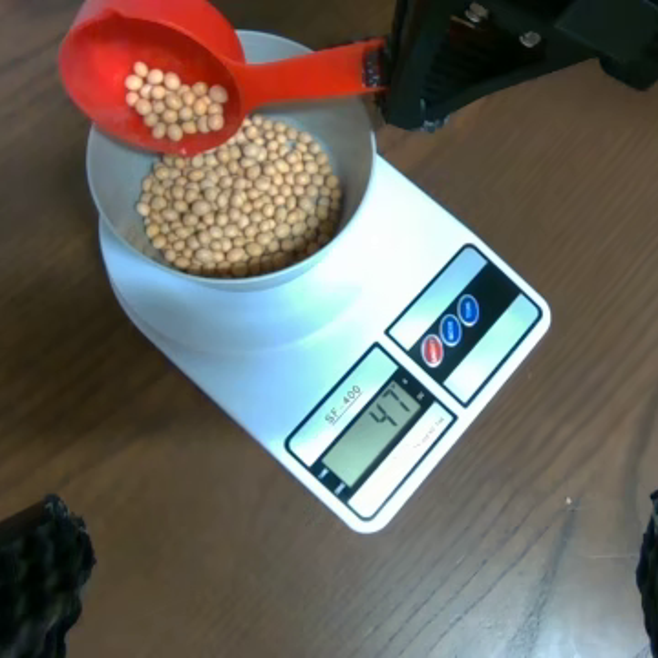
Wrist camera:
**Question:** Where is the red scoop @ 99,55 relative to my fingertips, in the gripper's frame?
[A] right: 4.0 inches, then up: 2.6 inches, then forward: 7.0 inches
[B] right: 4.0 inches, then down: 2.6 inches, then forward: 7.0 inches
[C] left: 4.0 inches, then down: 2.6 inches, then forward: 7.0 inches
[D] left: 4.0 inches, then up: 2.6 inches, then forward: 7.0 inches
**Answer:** D

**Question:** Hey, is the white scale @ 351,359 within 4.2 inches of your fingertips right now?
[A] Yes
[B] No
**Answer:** B

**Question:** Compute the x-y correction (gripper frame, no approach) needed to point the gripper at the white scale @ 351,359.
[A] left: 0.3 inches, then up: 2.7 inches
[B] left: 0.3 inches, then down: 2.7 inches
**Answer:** B

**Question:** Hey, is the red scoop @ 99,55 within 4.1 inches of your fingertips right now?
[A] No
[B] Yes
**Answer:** A

